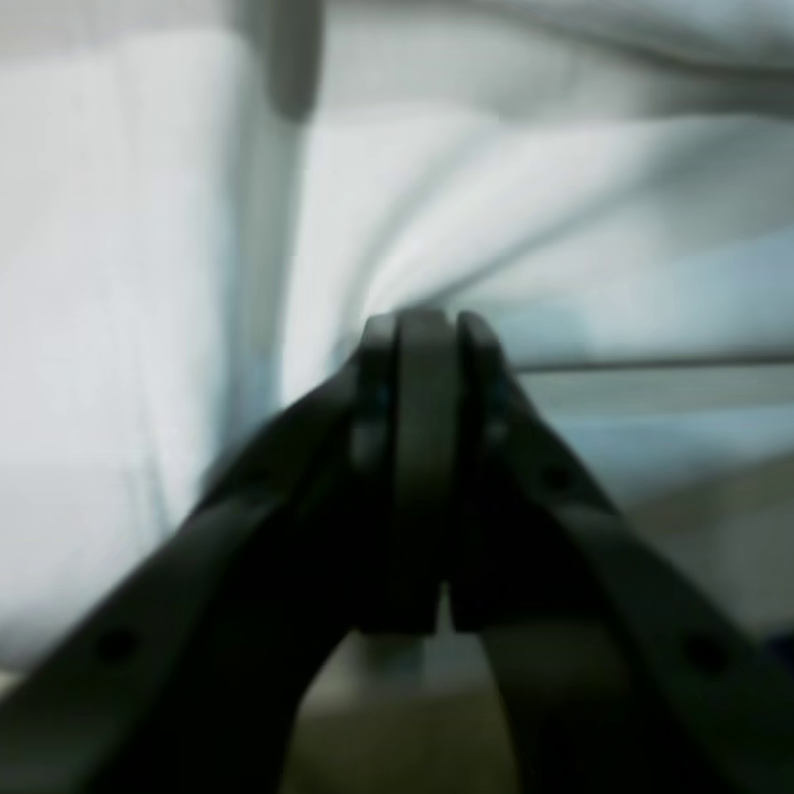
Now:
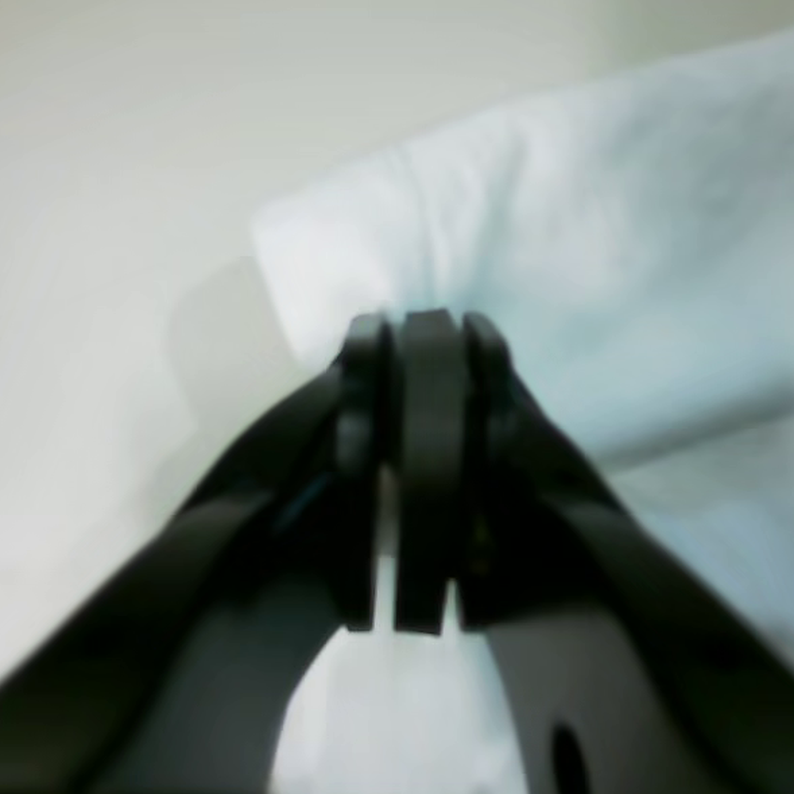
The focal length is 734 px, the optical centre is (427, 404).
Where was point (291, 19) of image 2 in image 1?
out of view
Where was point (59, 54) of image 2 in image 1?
out of view
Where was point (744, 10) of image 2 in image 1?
out of view
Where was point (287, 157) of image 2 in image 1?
out of view
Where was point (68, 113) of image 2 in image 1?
out of view
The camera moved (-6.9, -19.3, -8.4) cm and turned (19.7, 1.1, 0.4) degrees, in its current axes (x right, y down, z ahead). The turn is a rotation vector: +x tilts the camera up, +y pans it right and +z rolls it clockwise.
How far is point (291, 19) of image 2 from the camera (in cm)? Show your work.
Same point in image 1: out of view, so can't triangulate
Estimated depth ≈ 19.5 cm
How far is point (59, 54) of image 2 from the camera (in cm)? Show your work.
Same point in image 1: out of view, so can't triangulate
Estimated depth ≈ 18.8 cm
